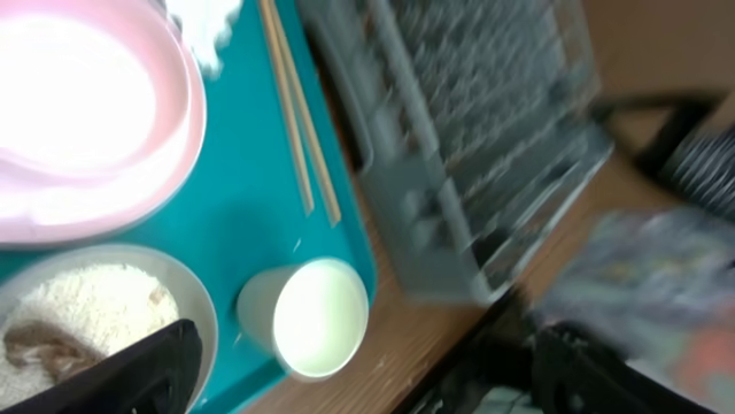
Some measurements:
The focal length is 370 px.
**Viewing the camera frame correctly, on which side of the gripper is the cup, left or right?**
left

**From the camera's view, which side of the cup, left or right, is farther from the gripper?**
left

